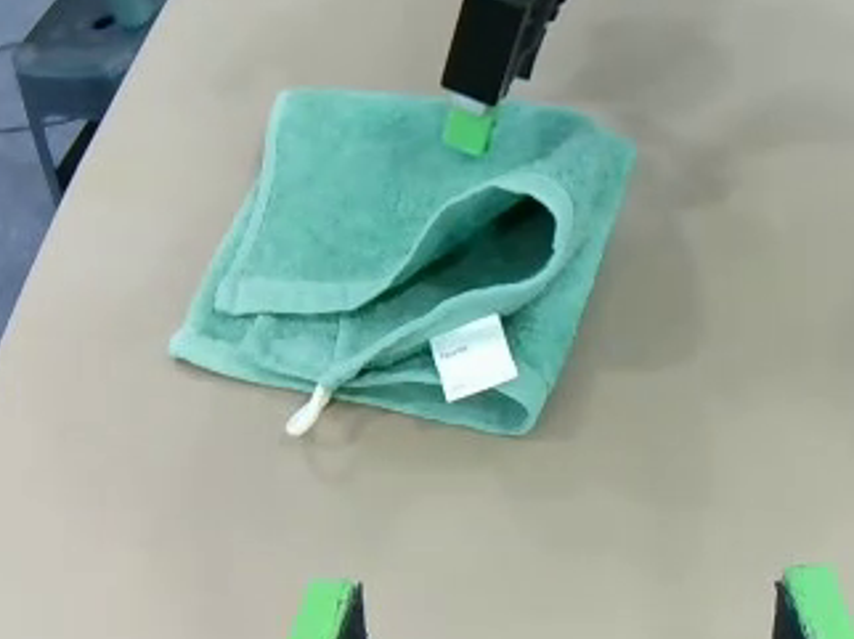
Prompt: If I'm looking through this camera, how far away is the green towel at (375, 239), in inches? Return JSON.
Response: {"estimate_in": 18.9}

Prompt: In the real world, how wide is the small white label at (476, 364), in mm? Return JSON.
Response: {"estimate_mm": 32}

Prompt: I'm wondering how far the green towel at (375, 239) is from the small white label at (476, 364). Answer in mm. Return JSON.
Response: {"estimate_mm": 104}

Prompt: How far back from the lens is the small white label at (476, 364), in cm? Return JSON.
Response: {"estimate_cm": 42.0}

